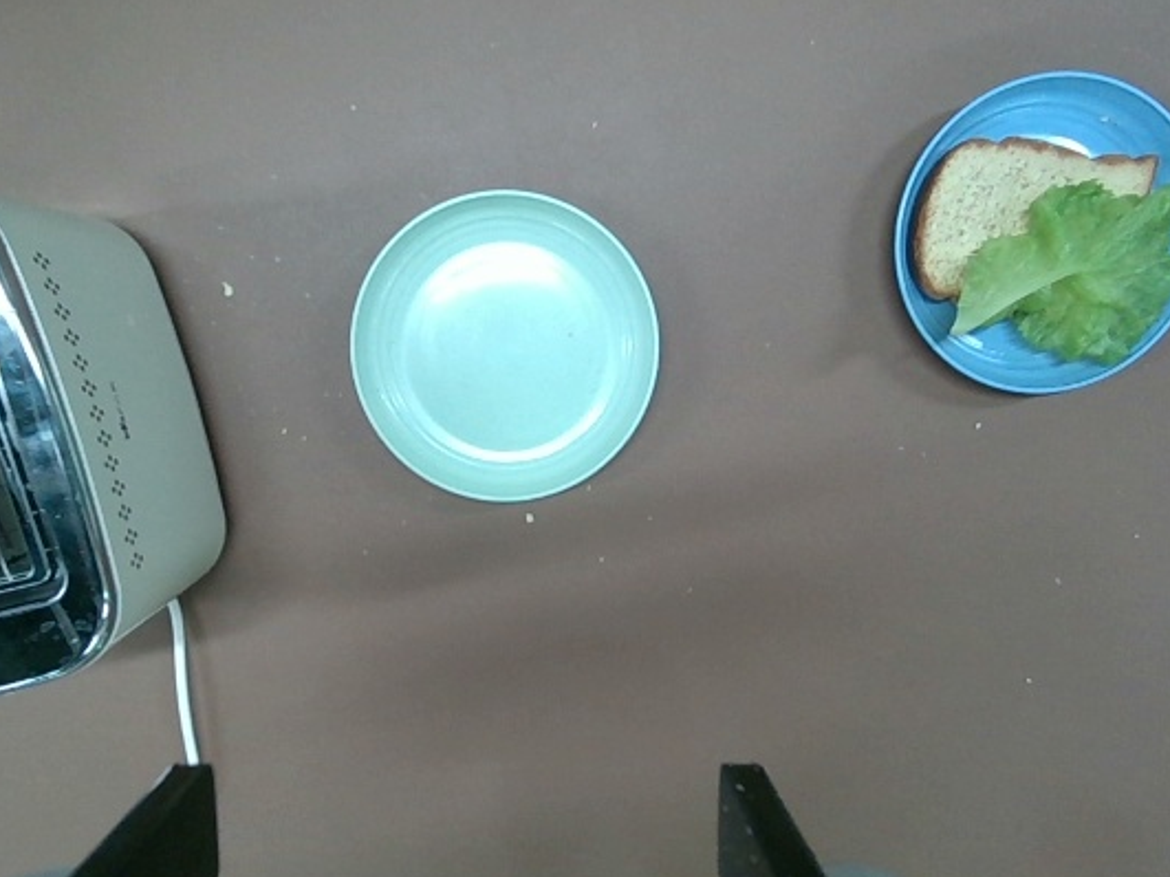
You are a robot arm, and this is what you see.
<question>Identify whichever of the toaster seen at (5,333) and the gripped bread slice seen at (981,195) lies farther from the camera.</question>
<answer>The gripped bread slice.</answer>
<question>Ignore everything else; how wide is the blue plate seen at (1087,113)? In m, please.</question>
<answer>0.201 m.</answer>
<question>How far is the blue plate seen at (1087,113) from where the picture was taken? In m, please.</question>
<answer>0.542 m.</answer>
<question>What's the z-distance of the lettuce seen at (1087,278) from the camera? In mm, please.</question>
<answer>519 mm.</answer>
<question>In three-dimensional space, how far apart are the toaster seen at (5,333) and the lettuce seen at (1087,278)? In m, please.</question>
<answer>0.602 m.</answer>
